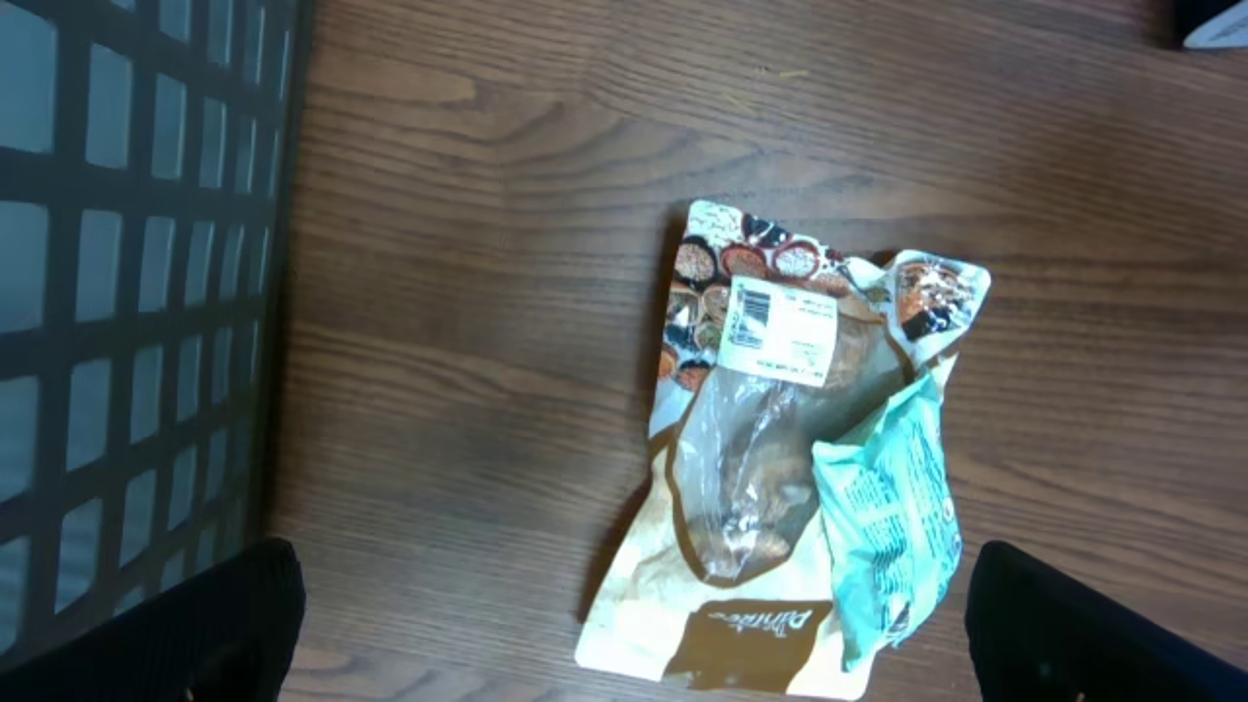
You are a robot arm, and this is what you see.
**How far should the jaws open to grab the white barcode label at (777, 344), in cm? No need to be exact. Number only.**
5

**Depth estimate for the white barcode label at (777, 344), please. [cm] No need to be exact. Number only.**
27

